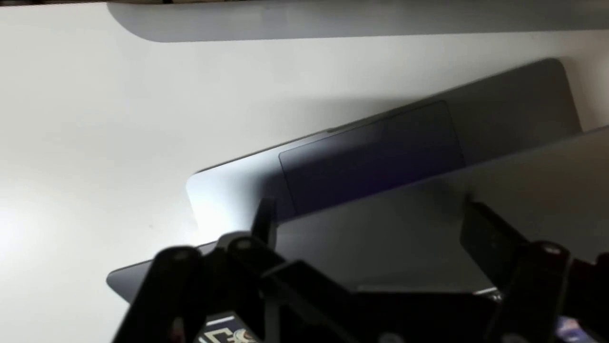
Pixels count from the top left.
the lid at (380, 247) distance from lens:
6.9 in
the trackpad at (375, 157) camera depth:
11.0 in
the spot at pixel (226, 112) z distance from camera:
11.6 in
the spot at pixel (288, 87) z-depth:
11.3 in
camera depth of the spot at pixel (238, 102):
11.5 in
camera proximity the spot at pixel (306, 250) vs the spot at pixel (27, 148):
The spot at pixel (306, 250)
3D distance between the spot at pixel (226, 112) and the trackpad at (375, 157):
5.1 in
the spot at pixel (472, 81) range from camera:
10.6 in
